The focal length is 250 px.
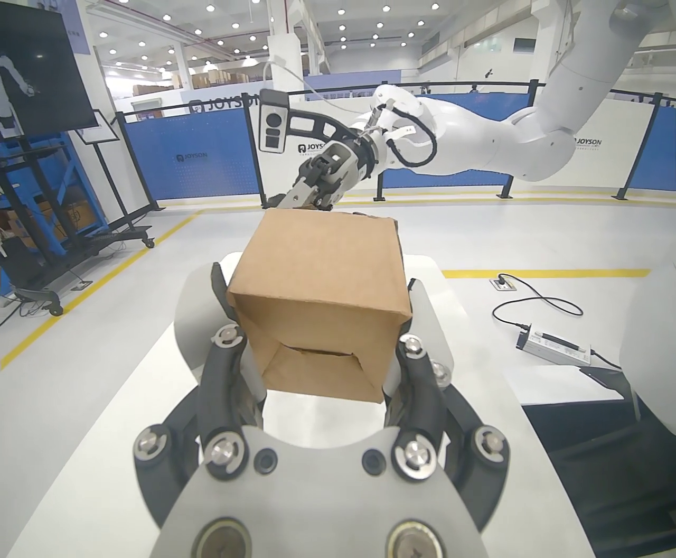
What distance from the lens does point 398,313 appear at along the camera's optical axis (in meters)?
0.100

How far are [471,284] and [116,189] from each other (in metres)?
3.399

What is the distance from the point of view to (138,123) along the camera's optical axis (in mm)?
2725

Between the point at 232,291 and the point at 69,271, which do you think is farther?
the point at 69,271

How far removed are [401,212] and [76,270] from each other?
120.53 inches

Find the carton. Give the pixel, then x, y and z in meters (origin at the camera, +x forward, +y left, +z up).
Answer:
(322, 275), at (0.111, 0.000, 0.004)

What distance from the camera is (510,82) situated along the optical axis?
2.329 meters

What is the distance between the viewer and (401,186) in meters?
2.970

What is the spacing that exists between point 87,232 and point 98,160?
0.773m

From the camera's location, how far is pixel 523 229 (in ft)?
7.109

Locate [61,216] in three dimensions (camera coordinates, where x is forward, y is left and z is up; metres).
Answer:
(1.889, 2.104, 0.538)

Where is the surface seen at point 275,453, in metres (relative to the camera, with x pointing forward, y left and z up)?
(0.061, 0.012, -0.042)

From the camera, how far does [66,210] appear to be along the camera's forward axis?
2185 millimetres

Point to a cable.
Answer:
[526, 327]

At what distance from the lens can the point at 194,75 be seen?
394.0 cm

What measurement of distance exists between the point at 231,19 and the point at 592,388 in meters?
6.550

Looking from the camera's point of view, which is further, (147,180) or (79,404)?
(147,180)

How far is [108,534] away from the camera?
0.731ft

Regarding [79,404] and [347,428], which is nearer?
[347,428]
